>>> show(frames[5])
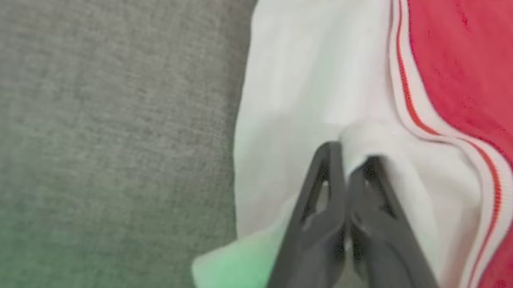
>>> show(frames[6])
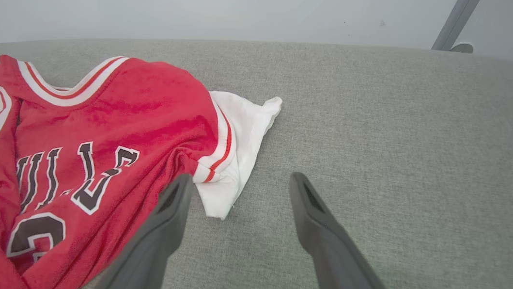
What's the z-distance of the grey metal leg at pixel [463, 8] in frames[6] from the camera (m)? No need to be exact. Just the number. 0.43
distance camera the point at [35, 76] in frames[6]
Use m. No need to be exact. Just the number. 0.24
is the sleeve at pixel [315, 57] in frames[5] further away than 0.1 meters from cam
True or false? True.
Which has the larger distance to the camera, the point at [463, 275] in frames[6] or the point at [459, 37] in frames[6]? point at [459, 37] in frames[6]
